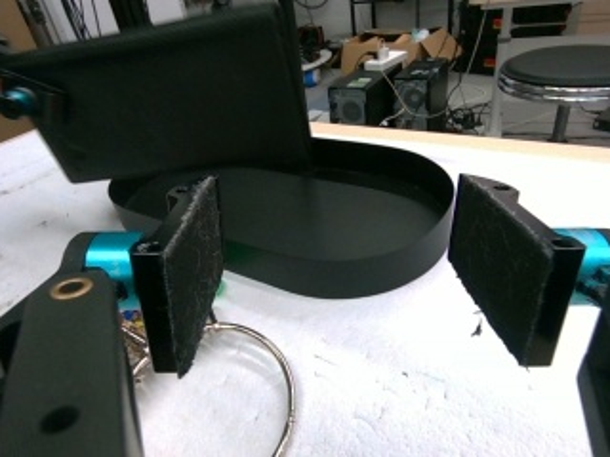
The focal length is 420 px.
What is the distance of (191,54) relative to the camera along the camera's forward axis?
22.9 centimetres

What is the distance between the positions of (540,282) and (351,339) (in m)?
0.152

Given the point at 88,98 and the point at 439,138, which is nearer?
the point at 88,98

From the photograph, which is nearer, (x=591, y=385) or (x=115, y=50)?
(x=591, y=385)

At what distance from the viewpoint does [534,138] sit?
1.753 meters

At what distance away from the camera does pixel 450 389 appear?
0.622 ft

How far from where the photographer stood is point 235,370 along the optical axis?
0.215 m

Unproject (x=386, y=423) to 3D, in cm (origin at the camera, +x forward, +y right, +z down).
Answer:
(18.0, 3.5, 8.5)

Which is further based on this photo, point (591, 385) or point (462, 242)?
point (462, 242)

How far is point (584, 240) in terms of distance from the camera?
3.29 inches

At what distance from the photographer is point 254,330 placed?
22.6cm

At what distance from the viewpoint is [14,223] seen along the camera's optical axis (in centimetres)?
38.6

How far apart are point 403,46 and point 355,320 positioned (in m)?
2.369

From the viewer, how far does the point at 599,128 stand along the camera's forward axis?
175.7 cm

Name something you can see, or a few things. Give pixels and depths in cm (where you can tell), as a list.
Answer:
- ring [258,379]
- raised wallet [178,90]: 24.7 cm
- tray [330,258]

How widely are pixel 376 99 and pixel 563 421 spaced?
157.9 cm

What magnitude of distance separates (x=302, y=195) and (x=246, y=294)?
4.78 inches

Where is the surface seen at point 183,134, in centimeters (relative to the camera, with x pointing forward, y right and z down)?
(26.9, -7.9, -6.1)
